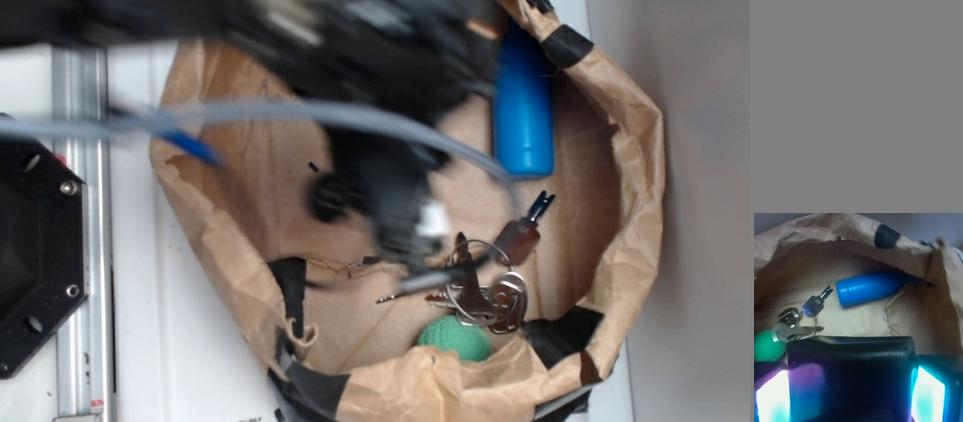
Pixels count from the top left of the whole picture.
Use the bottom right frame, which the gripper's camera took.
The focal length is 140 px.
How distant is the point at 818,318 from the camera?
20.1cm

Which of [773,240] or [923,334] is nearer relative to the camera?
[773,240]

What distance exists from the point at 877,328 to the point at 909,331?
45 mm

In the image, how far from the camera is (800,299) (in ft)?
0.66

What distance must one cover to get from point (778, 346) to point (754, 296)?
0.08m

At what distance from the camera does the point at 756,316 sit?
0.624ft

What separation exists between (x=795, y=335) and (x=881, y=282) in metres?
0.13

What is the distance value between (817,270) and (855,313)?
79mm

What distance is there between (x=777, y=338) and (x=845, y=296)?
0.325 feet

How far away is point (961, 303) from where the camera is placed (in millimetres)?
103

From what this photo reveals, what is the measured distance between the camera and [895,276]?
197 mm

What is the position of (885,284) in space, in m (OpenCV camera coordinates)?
(0.035, -0.044, 0.193)

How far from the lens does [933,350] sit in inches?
7.91

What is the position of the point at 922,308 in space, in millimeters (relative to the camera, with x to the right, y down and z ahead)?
(90, -13, 210)

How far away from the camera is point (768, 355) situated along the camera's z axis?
0.509 ft

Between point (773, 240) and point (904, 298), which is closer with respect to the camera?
point (773, 240)

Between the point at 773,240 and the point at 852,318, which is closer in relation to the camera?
the point at 773,240

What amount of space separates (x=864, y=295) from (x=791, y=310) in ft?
0.34

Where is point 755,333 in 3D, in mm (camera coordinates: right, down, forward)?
(-144, 22, 184)

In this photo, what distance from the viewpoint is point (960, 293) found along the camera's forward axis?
0.11 m

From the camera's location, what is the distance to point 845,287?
182 millimetres
